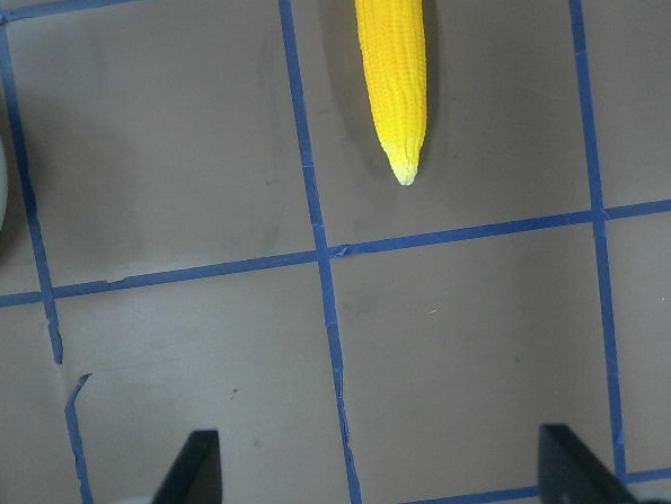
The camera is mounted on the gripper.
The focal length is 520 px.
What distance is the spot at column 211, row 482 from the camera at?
136 mm

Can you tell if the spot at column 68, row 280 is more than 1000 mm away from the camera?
Nope

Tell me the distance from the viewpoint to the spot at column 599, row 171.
441 mm

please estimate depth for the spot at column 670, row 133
436 mm

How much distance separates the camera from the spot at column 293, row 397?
468 mm

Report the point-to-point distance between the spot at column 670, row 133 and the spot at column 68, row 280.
531 mm

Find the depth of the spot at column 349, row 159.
443 mm

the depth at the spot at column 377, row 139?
441 mm

